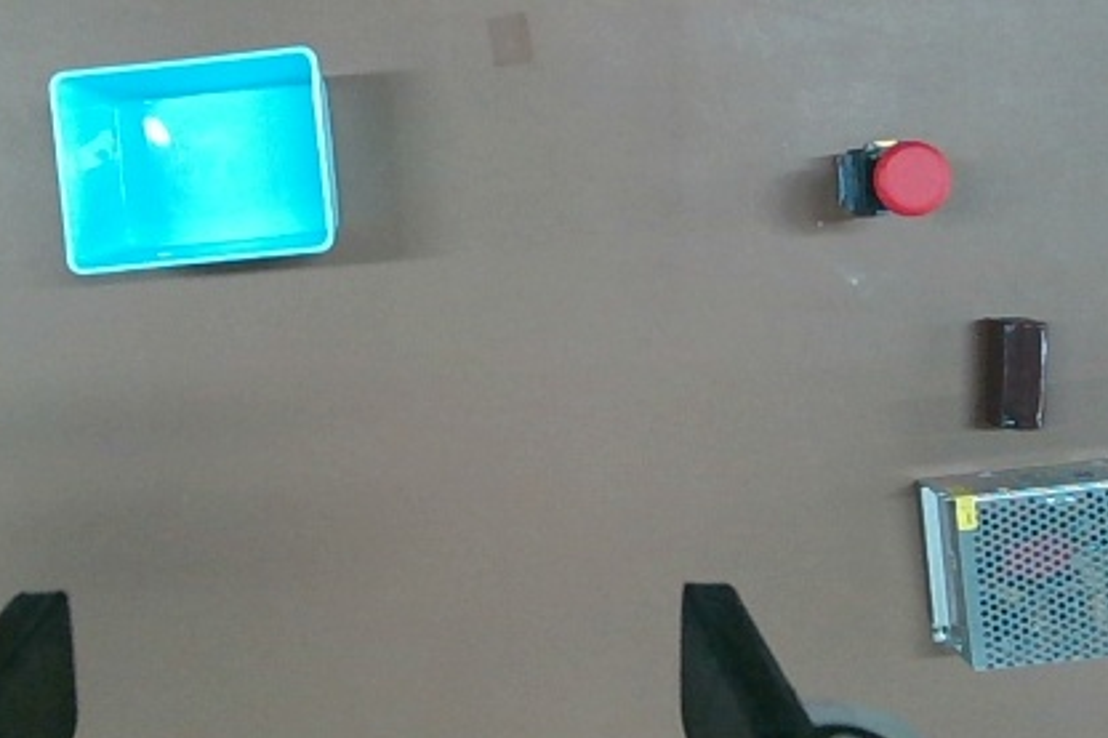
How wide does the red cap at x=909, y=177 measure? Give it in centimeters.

A grasp on the red cap at x=909, y=177 requires a jaw opening of about 3.8 centimeters.

